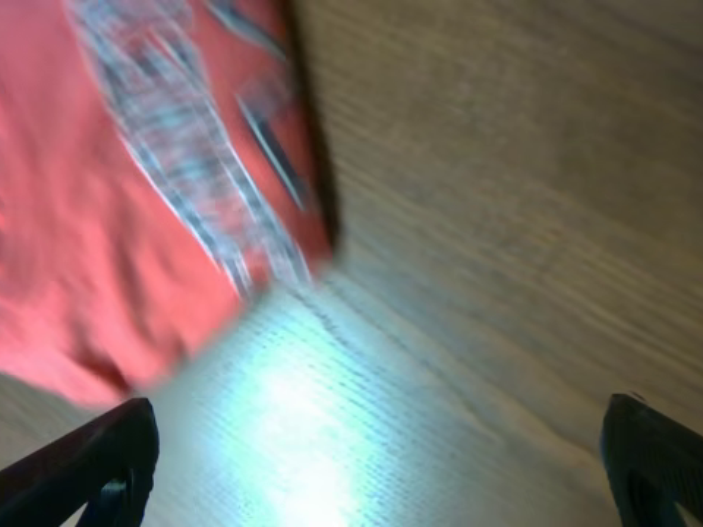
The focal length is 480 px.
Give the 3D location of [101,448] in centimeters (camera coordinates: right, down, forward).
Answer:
(-4.0, 3.0, 7.9)

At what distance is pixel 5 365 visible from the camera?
13.45 inches

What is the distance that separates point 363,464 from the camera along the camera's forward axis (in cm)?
27.1

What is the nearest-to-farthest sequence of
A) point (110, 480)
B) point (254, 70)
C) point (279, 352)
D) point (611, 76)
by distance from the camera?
point (110, 480)
point (611, 76)
point (254, 70)
point (279, 352)

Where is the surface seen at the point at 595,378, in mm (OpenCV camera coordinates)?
(122, 57, 230)

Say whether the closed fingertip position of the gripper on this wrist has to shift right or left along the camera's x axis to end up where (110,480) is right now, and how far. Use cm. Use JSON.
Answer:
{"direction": "left", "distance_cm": 4.6}

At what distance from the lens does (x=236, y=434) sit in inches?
11.61

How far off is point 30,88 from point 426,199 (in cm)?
25.8

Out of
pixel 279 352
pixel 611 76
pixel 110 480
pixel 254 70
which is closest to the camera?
pixel 110 480

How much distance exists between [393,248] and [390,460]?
0.120 meters

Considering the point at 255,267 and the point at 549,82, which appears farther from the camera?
the point at 255,267

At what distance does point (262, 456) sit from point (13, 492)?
0.803ft

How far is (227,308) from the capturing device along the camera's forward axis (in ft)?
0.938

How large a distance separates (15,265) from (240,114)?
0.639 feet

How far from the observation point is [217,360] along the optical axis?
294 millimetres

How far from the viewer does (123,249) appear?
0.974 ft

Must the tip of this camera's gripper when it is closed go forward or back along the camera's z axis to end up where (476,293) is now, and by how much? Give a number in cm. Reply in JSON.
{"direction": "forward", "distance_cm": 14.9}

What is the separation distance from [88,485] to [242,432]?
229 millimetres

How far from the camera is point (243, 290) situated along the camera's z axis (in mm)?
282

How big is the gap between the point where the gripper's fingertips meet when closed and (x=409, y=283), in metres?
0.163

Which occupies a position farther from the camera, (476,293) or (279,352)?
(279,352)

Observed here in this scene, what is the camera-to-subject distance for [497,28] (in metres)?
0.229

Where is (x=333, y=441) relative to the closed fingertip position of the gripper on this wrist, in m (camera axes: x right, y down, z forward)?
(-0.015, 0.068, 0.181)

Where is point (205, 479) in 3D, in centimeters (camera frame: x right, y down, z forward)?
(-9.2, 13.7, 30.5)

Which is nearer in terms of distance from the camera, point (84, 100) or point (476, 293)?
point (476, 293)

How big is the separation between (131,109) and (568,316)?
0.872 feet

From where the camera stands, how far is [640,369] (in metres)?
0.223
